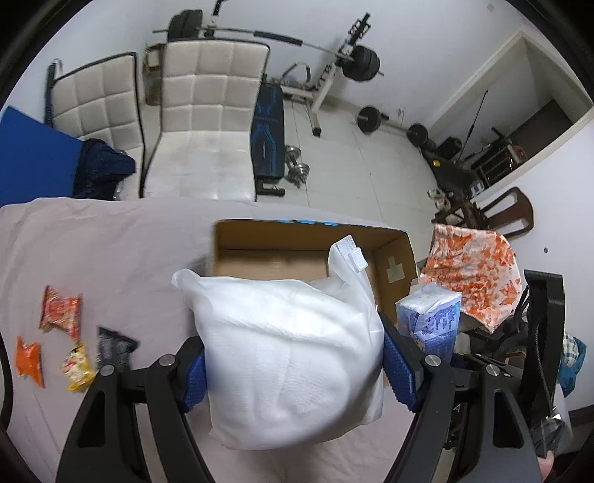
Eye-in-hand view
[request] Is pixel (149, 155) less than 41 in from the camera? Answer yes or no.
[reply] Yes
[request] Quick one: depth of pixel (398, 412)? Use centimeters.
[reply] 39 cm
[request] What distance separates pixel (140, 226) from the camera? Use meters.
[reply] 0.34 m
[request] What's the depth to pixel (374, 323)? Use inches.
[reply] 4 in
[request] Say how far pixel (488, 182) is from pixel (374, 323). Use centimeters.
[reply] 399 cm
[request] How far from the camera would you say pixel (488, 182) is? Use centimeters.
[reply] 255 cm
